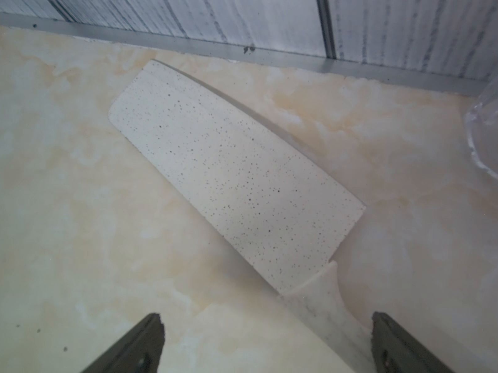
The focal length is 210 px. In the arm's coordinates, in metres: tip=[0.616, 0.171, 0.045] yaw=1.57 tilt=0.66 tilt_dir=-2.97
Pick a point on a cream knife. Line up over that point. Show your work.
Cream knife: at (232, 174)
Where the gripper would land: (277, 293)
Error right in the picture ~ -0.029 m
Error up in the picture ~ 0.069 m
Picture right, in the arm's axes = (cos(yaw), sin(yaw)) = (cos(1.57), sin(1.57)) = (0.001, 1.000)
Picture up, in the arm's axes = (-sin(yaw), cos(yaw)) = (-1.000, 0.001)
Move = error right * picture right + error up * picture up = -0.029 * (0.001, 1.000) + 0.069 * (-1.000, 0.001) = (-0.069, -0.029) m
New position = tip + move = (0.616, 0.171) + (-0.069, -0.029) = (0.547, 0.142) m
Length of the move = sqrt((-0.069)**2 + (-0.029)**2) = 0.075 m
Lined up to begin with (within 0.02 m)? 0.075 >= 0.02, so no
